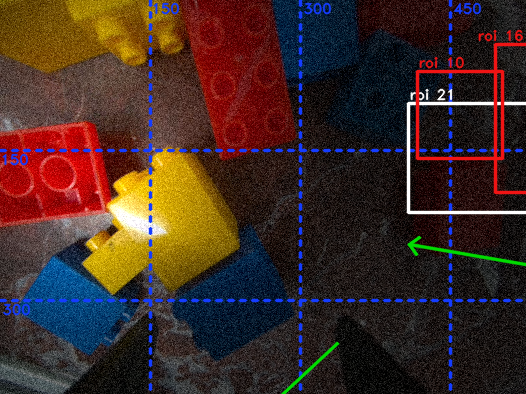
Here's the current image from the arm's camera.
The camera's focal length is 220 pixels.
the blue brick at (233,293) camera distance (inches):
3.4
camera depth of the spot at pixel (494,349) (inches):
6.1
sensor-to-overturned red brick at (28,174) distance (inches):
3.1
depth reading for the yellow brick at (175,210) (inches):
3.0
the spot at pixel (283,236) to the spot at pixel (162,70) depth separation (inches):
0.9
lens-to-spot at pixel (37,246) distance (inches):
3.9
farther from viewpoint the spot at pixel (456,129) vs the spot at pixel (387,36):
spot at pixel (456,129)
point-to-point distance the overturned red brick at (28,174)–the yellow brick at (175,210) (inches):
2.4
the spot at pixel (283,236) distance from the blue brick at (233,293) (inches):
1.7
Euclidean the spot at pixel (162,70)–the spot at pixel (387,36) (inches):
3.6
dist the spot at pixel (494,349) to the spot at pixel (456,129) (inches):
5.4
